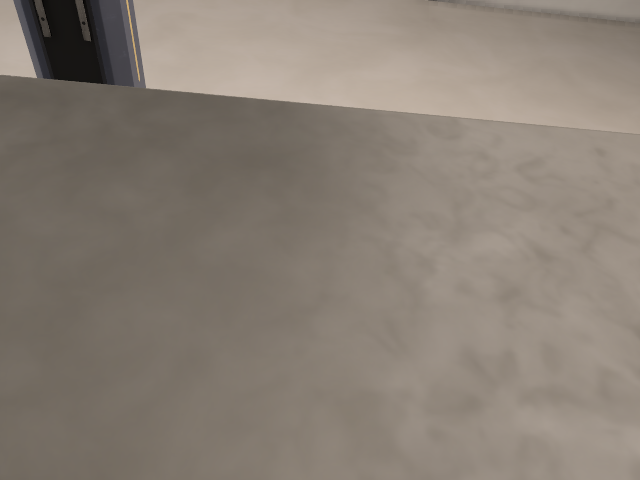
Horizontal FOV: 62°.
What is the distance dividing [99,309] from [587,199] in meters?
0.322

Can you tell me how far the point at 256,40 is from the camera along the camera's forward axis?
2114 millimetres

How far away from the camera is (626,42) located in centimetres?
246.1

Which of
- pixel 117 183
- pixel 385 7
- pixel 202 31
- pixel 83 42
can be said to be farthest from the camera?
pixel 385 7

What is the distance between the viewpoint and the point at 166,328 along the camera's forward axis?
0.266 m

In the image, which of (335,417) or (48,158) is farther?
(48,158)

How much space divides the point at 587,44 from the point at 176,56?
1797 mm

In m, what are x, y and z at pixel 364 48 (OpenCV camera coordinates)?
(0.180, -0.774, 2.158)

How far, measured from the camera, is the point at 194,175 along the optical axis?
34.9cm

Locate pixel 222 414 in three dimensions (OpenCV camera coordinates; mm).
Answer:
(-43, 78, 238)

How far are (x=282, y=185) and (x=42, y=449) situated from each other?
0.200 m

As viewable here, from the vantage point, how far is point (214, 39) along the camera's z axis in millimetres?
2085

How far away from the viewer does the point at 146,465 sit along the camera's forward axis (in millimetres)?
220

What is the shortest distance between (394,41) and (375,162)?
2025mm

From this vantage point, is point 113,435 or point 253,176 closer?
point 113,435

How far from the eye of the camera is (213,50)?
6.637ft

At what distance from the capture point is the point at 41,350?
25.1 cm

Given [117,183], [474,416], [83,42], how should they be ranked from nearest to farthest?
[474,416]
[117,183]
[83,42]

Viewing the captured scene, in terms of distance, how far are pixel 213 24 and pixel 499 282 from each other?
2.138m

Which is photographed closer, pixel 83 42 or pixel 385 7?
pixel 83 42

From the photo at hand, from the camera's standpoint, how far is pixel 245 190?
344 millimetres

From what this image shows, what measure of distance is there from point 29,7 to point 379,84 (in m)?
1.369

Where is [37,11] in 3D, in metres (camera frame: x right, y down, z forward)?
(-0.415, -0.336, 0.786)
